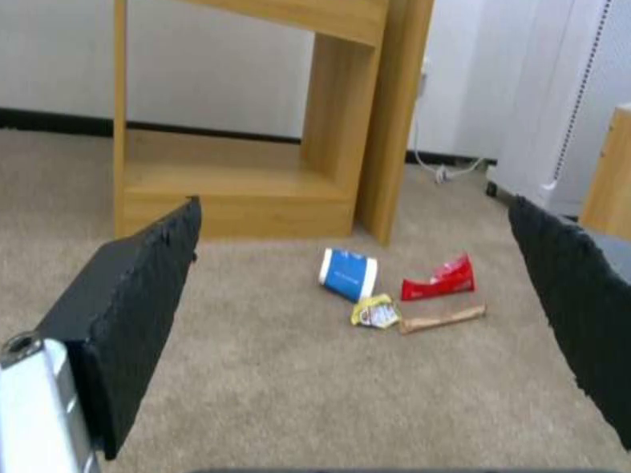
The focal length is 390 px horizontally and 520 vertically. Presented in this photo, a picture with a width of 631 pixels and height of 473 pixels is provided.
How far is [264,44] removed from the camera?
1.46 m

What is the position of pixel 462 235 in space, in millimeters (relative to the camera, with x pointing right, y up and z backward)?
(523, 4, -1364)

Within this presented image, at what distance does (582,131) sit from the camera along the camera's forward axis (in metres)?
1.39

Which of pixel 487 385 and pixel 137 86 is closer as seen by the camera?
pixel 487 385

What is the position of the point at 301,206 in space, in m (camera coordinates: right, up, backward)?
(-0.038, 0.062, -1.051)

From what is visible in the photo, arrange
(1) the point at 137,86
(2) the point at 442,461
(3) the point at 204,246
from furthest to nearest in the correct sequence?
(1) the point at 137,86 > (3) the point at 204,246 > (2) the point at 442,461

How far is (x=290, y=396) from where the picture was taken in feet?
2.20

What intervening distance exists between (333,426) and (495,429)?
0.31 metres

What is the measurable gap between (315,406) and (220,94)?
42.50 inches

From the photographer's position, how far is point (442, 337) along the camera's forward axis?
0.89 meters

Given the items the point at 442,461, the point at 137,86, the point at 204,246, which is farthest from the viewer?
the point at 137,86

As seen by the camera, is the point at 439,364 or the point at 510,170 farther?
the point at 510,170

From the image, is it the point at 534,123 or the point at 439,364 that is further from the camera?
the point at 534,123

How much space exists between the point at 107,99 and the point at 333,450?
1.23 m

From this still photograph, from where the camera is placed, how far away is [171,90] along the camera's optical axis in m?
1.41

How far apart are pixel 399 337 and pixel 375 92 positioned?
1.749ft

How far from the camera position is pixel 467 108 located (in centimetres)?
191.6

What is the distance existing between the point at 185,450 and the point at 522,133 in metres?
1.51

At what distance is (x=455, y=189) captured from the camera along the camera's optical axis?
1.75 m

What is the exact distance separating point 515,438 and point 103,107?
1.42 meters

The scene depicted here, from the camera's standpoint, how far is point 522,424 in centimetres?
73.4

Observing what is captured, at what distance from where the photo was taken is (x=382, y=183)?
1.09 meters

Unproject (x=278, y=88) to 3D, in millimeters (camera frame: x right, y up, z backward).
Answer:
(-146, 446, -1543)
